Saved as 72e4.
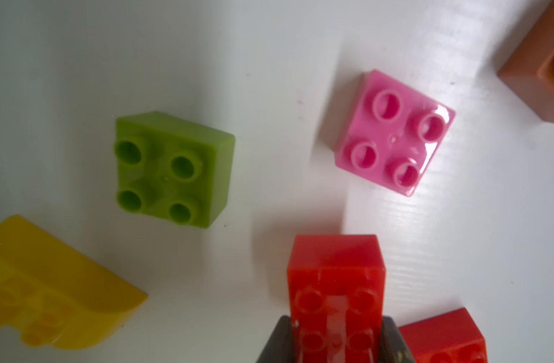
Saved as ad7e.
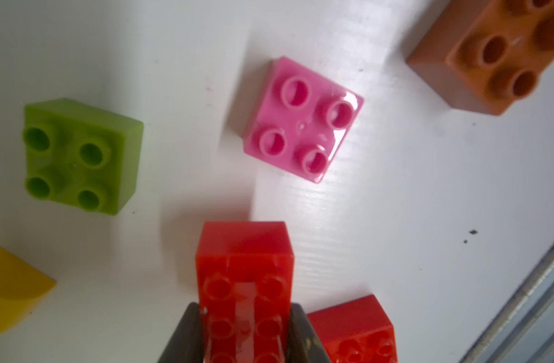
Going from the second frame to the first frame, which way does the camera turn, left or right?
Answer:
Left.
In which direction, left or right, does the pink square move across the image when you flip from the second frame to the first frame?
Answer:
Right.
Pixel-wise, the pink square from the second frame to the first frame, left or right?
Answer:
Right.
